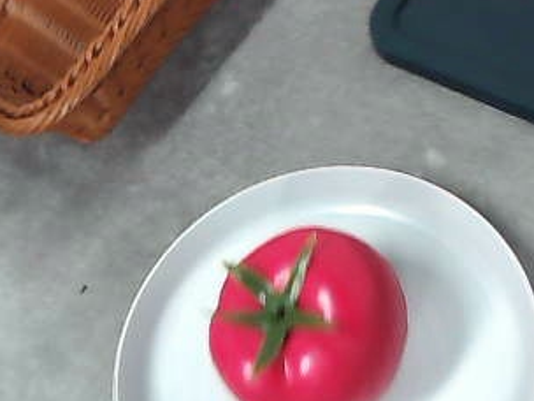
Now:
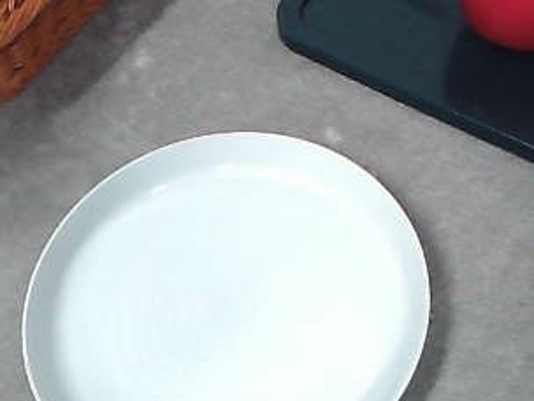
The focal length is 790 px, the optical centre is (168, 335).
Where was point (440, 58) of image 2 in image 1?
out of view
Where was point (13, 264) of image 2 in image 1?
[107, 314]
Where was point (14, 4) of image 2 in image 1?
[92, 53]
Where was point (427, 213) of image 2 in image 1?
out of view
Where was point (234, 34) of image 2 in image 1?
[325, 50]
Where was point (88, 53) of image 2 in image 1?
[175, 84]
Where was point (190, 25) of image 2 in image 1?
[278, 44]
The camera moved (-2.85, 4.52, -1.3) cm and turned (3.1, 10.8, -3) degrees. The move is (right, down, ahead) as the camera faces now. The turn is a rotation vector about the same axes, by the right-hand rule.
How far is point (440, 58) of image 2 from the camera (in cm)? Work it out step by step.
Match in image 1: out of view, so can't triangulate
Depth by eye ≈ 40.2 cm
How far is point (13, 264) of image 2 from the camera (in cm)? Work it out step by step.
Match in image 1: (107, 314)
Lens distortion: small
With the camera's turn undone = (107, 314) rotated by (-3.1, -10.8, 3) degrees = (-47, 350)
Parallax in y = 350 - 264 = 86 px
Pixels from centre = 350 - 335 = 15 px
Depth = (focal length · move down - pixels from centre · move ahead) / parallax = (790 · 4.52 - 15 · (-1.3)) / 86 = (3570.8 - (-19.5)) / 86 = 3590.3 / 86 = 41.7 cm
